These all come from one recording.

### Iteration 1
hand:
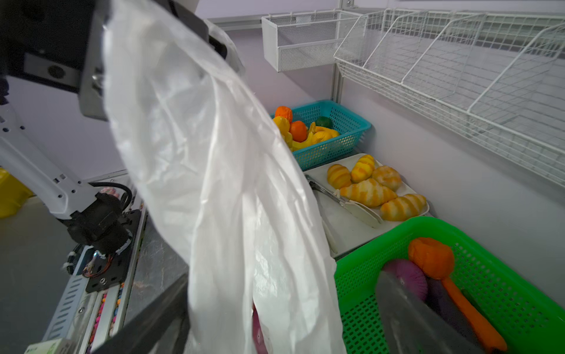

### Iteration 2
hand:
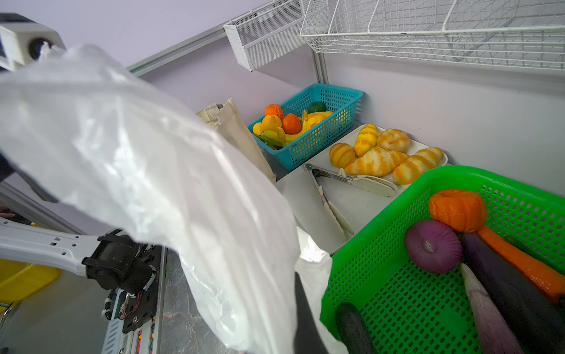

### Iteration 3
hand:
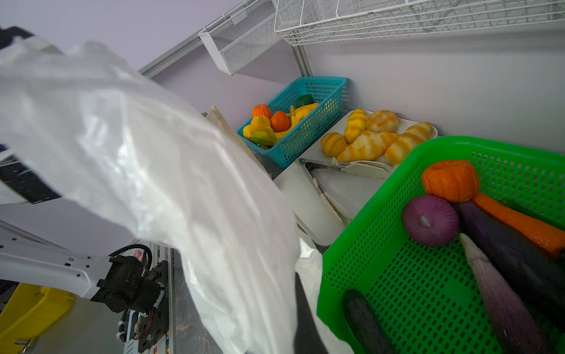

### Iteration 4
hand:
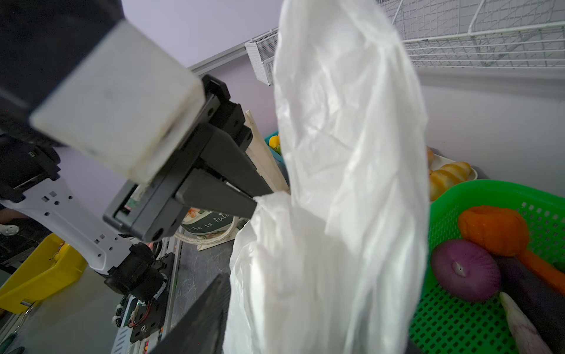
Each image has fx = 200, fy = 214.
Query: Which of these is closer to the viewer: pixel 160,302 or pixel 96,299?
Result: pixel 160,302
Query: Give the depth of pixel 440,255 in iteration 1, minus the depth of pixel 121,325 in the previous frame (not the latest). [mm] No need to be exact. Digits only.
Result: -156
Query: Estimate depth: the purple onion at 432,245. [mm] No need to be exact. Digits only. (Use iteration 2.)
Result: 299
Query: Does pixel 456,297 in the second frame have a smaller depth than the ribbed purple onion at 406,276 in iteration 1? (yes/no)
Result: Yes
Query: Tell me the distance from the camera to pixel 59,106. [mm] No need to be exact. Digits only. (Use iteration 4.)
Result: 51
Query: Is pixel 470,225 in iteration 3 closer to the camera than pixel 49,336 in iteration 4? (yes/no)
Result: Yes
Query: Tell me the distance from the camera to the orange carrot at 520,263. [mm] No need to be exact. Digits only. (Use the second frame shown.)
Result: 273
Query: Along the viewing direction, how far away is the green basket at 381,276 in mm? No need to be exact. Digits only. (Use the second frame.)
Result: 340
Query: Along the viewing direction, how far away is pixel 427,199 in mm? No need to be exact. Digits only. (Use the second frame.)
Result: 352
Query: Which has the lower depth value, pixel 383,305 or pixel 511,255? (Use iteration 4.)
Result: pixel 383,305
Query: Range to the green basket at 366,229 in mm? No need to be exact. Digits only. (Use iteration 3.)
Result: 313
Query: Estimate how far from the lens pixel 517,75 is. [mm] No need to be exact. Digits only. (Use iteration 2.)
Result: 315
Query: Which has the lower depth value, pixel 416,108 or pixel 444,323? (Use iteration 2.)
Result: pixel 444,323
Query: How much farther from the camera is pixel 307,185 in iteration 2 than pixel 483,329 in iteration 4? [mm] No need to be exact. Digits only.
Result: 298
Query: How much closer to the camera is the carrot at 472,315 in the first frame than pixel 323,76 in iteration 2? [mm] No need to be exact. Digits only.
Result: 451
